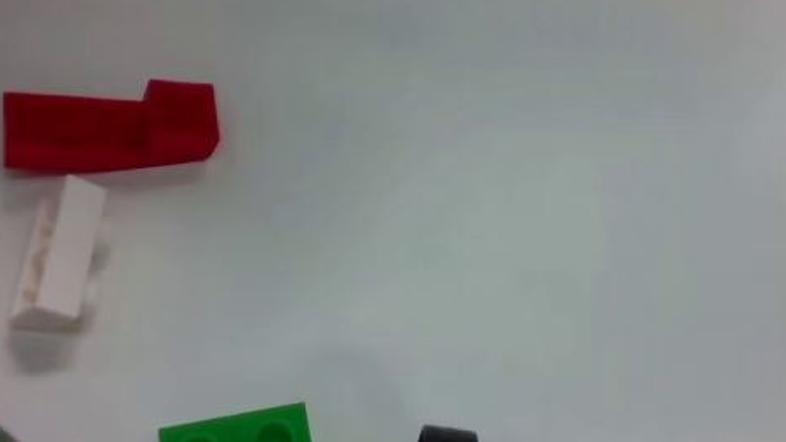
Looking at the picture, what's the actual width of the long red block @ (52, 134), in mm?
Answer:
17 mm
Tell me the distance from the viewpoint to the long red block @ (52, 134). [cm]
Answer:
Roughly 23.9 cm.
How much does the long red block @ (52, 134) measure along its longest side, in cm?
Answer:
Estimated 4.9 cm.
